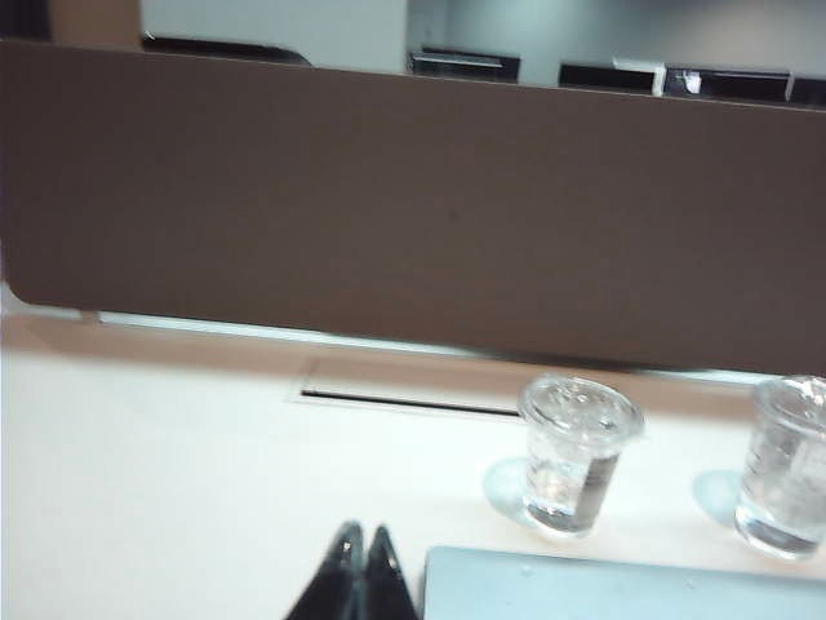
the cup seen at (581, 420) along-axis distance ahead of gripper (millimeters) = 286
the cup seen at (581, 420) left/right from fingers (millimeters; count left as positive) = -126
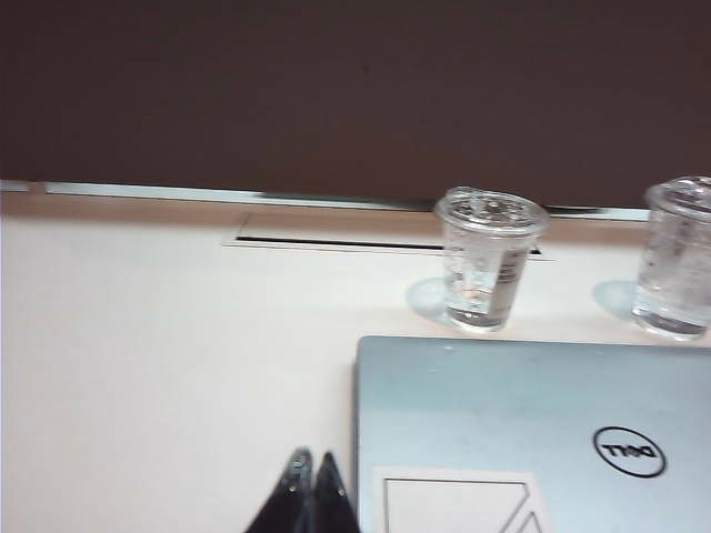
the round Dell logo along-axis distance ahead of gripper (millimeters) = 151
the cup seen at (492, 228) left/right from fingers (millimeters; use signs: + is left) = -108
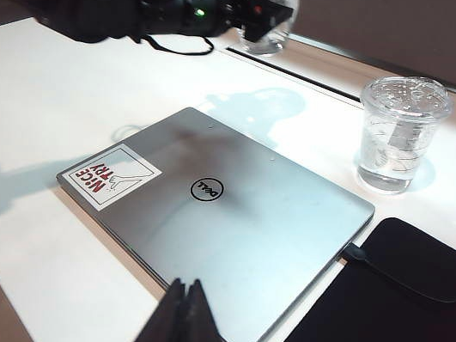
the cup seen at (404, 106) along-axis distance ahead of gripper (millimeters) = 320
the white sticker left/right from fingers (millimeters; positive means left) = +148
